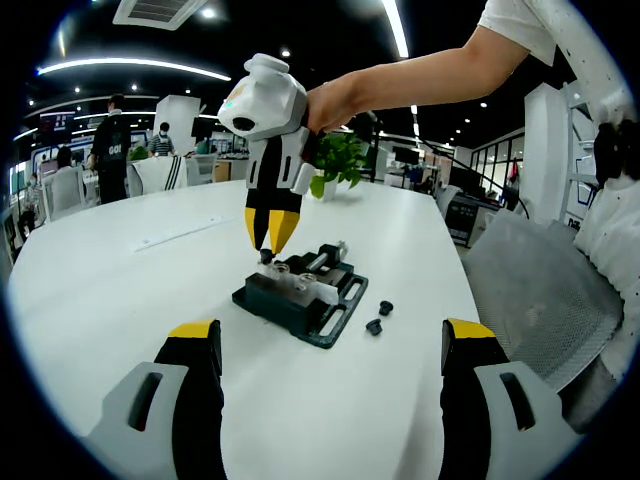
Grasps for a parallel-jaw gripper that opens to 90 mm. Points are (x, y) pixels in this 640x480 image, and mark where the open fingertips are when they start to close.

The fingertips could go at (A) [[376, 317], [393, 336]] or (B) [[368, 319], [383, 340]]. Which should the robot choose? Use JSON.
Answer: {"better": "B", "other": "slips"}

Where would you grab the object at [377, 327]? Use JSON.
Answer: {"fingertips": [[356, 325], [390, 334]]}

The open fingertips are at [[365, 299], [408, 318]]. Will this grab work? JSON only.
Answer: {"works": true}

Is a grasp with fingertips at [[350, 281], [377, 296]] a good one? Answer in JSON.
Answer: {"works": false, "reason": "misses"}

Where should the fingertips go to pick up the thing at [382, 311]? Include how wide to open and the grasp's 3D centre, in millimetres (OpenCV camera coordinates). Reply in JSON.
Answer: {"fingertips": [[371, 301], [399, 319]], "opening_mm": 48, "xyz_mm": [74, 99, 254]}

